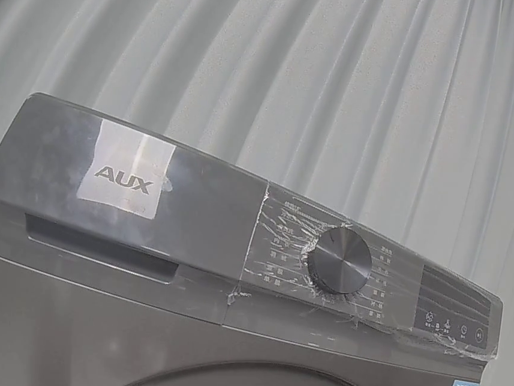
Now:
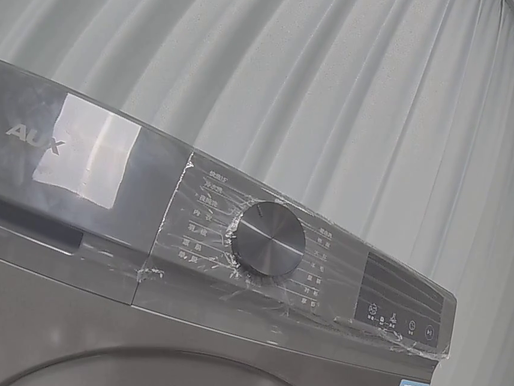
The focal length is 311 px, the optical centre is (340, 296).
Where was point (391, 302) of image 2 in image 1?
[445, 310]
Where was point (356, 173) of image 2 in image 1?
[394, 179]
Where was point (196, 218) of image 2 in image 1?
[276, 245]
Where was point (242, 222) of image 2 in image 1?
[317, 246]
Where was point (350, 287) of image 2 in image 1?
[409, 298]
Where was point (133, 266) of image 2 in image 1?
[223, 291]
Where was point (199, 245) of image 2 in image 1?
[280, 269]
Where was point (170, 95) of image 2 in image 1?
[213, 116]
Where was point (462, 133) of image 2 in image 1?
[494, 131]
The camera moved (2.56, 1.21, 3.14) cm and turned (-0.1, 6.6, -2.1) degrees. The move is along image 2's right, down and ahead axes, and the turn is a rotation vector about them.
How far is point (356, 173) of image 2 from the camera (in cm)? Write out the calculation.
Same point in image 1: (394, 179)
Lens distortion: too large to triangulate
Depth: about 92.0 cm
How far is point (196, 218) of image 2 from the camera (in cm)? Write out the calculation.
Same point in image 1: (276, 245)
Lens distortion: too large to triangulate
Depth: about 20.9 cm
